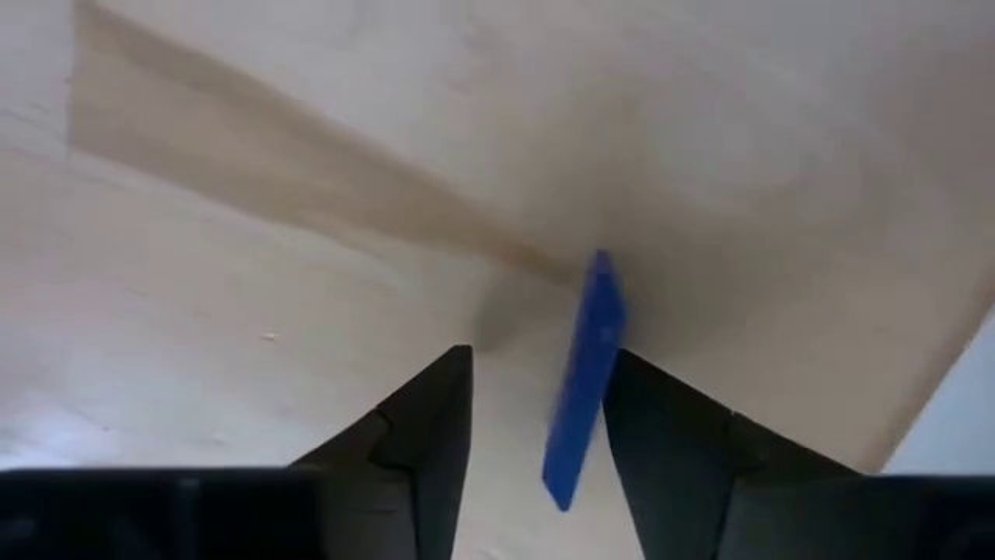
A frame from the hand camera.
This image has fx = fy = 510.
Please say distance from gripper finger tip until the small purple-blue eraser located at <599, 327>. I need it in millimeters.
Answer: approx 18 mm
